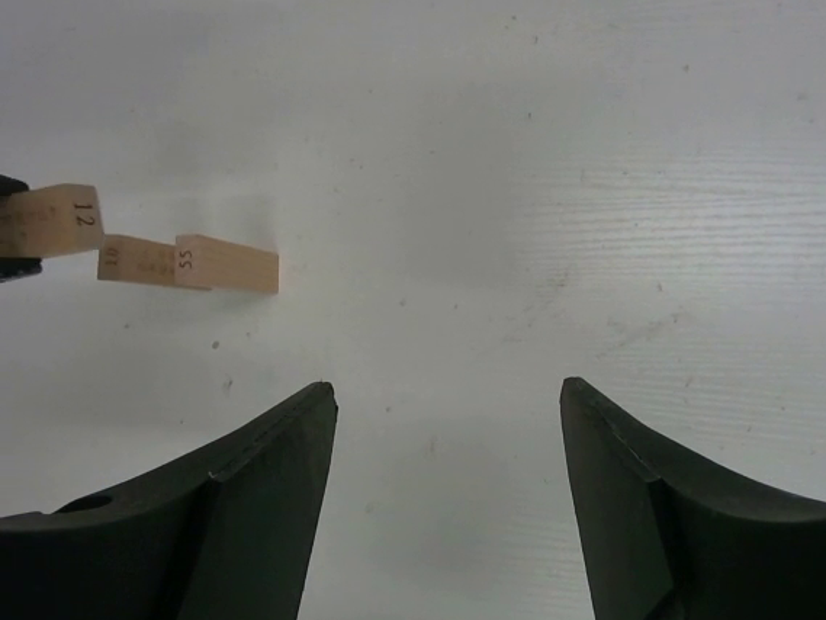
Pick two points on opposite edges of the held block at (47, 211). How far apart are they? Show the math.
Actual size: about 2.5 cm
Opposite edges: (44, 188), (54, 255)
Size in pixels = sqrt((54 - 44)^2 + (255 - 188)^2) = 68 px
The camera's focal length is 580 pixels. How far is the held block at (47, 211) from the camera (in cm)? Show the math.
Distance from the camera = focal length * actual size / size in pixels = 580 * 2.5 / 68 = 21.3 cm
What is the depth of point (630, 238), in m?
0.31
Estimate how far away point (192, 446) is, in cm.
36.9
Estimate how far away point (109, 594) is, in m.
0.06
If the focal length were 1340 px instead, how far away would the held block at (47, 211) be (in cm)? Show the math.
Distance from the camera = focal length * actual size / size in pixels = 1340 * 2.5 / 68 = 49.3 cm
